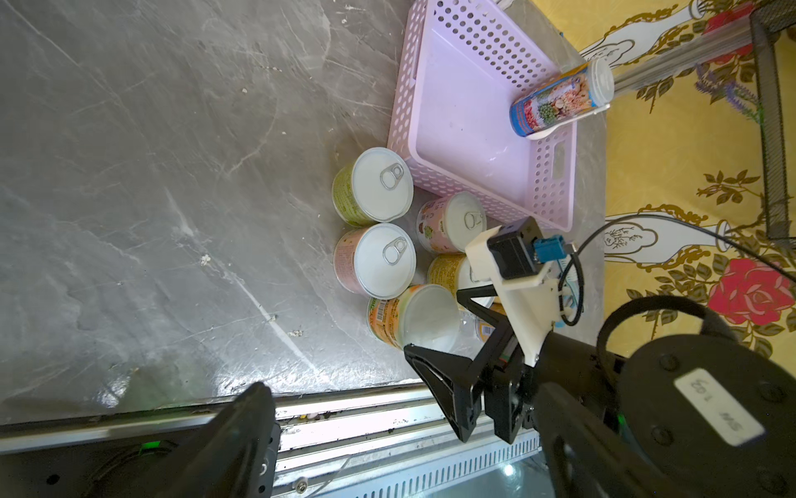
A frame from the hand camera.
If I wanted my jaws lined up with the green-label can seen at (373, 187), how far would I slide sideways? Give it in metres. left: 0.028m
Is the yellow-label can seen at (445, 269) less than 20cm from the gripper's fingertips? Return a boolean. false
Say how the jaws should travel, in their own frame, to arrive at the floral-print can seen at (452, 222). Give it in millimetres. right: 66mm; down: 50mm; forward: 260mm
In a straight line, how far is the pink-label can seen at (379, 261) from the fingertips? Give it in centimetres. 19.9cm
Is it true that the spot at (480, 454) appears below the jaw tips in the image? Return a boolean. true
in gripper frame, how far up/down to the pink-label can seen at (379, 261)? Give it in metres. down: 0.061m
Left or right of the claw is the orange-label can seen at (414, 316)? right
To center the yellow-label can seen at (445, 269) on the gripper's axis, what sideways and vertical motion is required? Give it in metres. right: 0.062m; down: 0.110m
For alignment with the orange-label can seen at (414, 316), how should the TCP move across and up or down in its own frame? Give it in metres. right: 0.015m; down: 0.104m
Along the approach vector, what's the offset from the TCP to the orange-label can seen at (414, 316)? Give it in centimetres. 15.9cm
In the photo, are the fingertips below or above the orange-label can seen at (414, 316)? below
